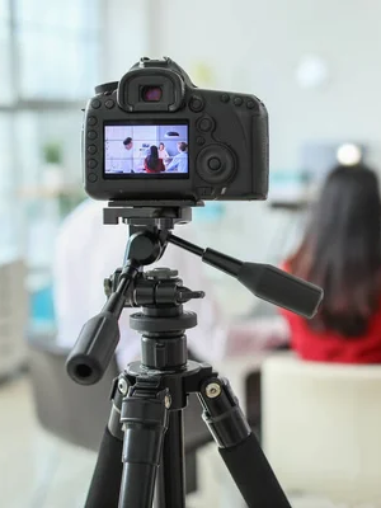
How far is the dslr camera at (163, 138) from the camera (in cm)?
107.1
